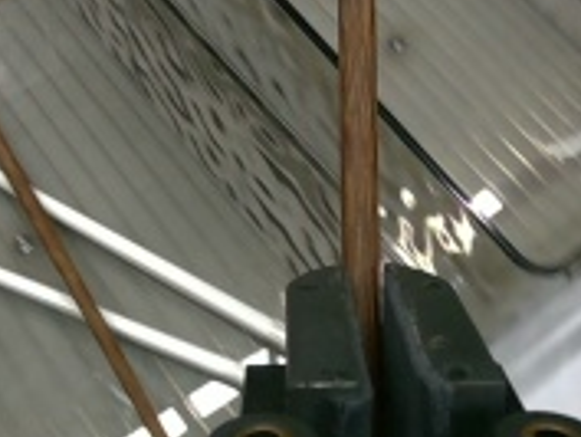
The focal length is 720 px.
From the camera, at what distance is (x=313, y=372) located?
0.242ft

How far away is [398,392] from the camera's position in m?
0.084

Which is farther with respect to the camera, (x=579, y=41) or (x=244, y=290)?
(x=579, y=41)

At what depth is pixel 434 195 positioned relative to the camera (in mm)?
208

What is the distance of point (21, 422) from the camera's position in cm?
23.4

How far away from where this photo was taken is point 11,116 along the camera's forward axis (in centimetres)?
29.6

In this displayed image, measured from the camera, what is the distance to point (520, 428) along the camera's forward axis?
6.9 centimetres

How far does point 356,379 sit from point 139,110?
24.6 centimetres

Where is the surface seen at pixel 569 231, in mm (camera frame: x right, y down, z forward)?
(113, 6, 285)

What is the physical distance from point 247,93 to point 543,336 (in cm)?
14.2

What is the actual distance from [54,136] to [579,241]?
21.5 centimetres

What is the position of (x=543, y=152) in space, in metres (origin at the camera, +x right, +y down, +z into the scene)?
(0.107, -0.027, 0.303)

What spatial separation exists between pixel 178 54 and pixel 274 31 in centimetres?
3.3

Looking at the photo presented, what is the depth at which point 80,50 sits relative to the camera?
0.314 m

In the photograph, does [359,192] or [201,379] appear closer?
[359,192]

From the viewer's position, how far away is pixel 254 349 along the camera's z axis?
24.9cm

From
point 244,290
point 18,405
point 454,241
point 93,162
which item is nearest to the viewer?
point 454,241

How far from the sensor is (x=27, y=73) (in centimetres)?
30.7

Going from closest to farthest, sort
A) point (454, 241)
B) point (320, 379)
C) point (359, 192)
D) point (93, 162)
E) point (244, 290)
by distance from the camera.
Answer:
point (320, 379)
point (359, 192)
point (454, 241)
point (244, 290)
point (93, 162)

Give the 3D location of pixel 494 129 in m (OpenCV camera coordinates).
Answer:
(0.087, -0.037, 0.307)

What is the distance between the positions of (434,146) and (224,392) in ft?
0.446

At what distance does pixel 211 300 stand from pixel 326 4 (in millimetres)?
158

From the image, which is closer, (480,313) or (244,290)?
(480,313)
